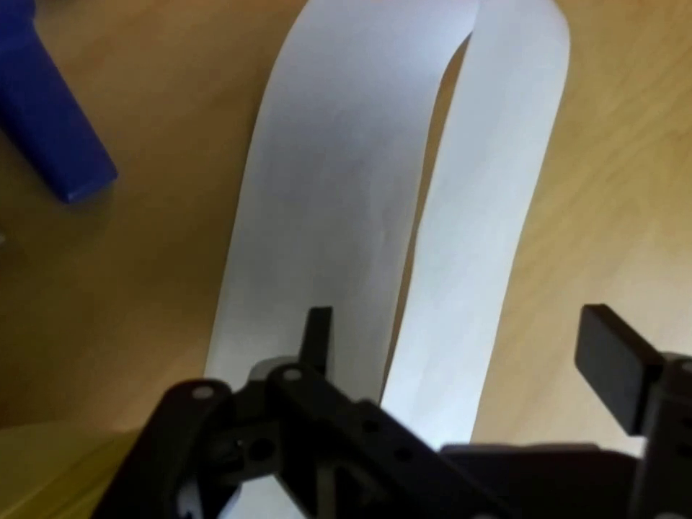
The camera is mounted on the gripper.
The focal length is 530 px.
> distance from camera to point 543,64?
Approximately 18 cm.
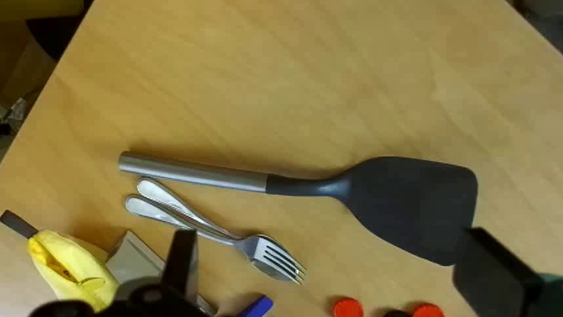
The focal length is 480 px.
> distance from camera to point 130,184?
Approximately 50 cm.
